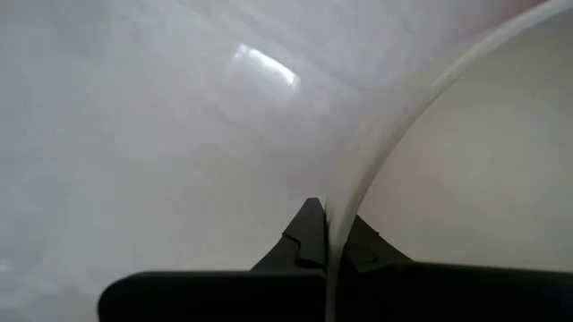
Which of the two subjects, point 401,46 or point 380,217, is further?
point 401,46

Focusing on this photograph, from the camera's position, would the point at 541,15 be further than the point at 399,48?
No

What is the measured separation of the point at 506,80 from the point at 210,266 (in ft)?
0.606

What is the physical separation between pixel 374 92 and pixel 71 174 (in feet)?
0.647

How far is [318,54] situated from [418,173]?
0.099 m

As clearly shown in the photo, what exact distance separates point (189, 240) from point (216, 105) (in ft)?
0.289

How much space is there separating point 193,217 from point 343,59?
5.41 inches

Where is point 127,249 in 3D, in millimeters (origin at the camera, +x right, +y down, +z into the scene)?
(-104, 56, 187)

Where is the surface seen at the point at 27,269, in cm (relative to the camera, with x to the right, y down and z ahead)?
(-16.9, 6.9, 18.7)

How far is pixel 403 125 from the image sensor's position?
0.228ft

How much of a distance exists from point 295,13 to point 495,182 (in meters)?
0.140

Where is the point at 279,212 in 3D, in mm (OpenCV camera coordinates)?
(-5, 31, 188)

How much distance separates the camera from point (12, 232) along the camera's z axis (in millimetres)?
183

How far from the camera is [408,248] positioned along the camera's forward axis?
117 millimetres

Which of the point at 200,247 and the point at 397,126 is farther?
the point at 200,247

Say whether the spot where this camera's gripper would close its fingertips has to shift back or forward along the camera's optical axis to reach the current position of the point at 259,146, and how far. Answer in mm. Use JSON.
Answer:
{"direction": "forward", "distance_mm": 74}

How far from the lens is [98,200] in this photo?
0.600 ft

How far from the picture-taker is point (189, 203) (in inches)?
7.30

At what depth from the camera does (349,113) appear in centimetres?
18.3

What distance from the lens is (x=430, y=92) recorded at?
0.227 ft

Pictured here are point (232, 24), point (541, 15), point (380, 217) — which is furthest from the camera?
point (232, 24)

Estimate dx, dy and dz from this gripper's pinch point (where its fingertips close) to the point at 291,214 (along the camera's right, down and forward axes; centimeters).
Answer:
(-0.8, 1.4, 7.9)

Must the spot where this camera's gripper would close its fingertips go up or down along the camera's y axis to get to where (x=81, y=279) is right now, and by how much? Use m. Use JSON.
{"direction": "down", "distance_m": 0.057}

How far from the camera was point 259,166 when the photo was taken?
18.4cm

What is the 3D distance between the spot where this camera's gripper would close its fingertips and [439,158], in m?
0.056

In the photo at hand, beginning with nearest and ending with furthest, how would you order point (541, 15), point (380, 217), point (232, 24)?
point (541, 15) < point (380, 217) < point (232, 24)

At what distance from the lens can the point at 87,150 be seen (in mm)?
179
